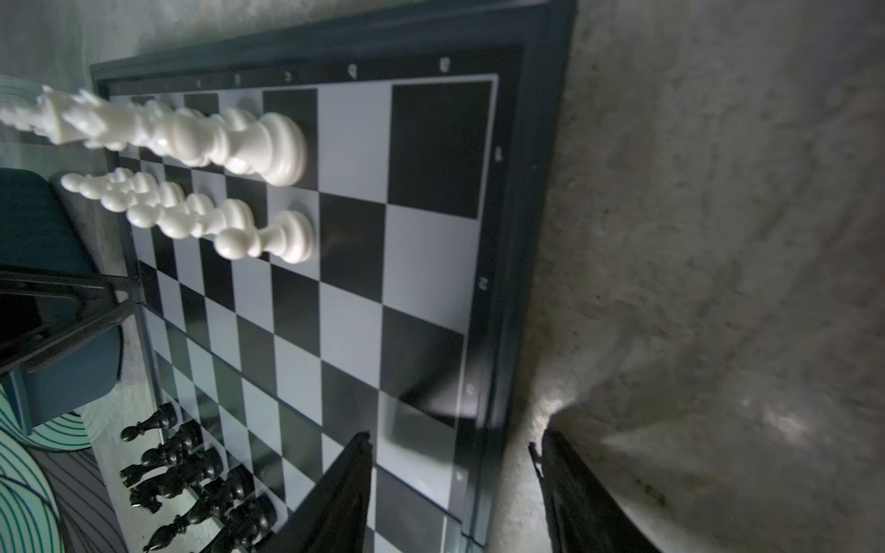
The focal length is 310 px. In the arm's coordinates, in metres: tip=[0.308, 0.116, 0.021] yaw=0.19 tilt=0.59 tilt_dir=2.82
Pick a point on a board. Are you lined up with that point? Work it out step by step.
Board: at (370, 338)
Spot straight below the gripper: (464, 434)
Error right in the picture ≈ -0.035 m
Error up in the picture ≈ 0.025 m
Picture right, in the arm's axes = (cos(yaw), sin(yaw)) = (cos(0.19), sin(0.19)) = (0.982, 0.189)
Picture up, in the arm's axes = (-sin(yaw), cos(yaw)) = (-0.189, 0.982)
Move = error right × picture right + error up × picture up = -0.035 × (0.982, 0.189) + 0.025 × (-0.189, 0.982) = (-0.039, 0.018) m
New position = tip + move = (0.308, 0.116) + (-0.039, 0.018) = (0.269, 0.134) m
Length of the move = √((-0.039)² + 0.018²) = 0.043 m
Lined up (within 0.02 m)? 0.043 ≥ 0.02, so no
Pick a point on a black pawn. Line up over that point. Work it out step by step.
Black pawn: at (164, 419)
Spot straight below the gripper: (464, 434)
Error right in the picture ≈ -0.242 m
Error up in the picture ≈ -0.073 m (measured in the arm's xy plane; from this camera angle, the point appears above the landing spot)
Picture right, in the arm's axes = (cos(yaw), sin(yaw)) = (cos(0.19), sin(0.19)) = (0.982, 0.189)
Picture up, in the arm's axes = (-sin(yaw), cos(yaw)) = (-0.189, 0.982)
Move = error right × picture right + error up × picture up = -0.242 × (0.982, 0.189) + (-0.073) × (-0.189, 0.982) = (-0.224, -0.117) m
New position = tip + move = (0.308, 0.116) + (-0.224, -0.117) = (0.084, -0.001) m
Length of the move = √((-0.224)² + (-0.117)²) = 0.253 m
Lined up already (within 0.02 m)? 0.253 ≥ 0.02, so no
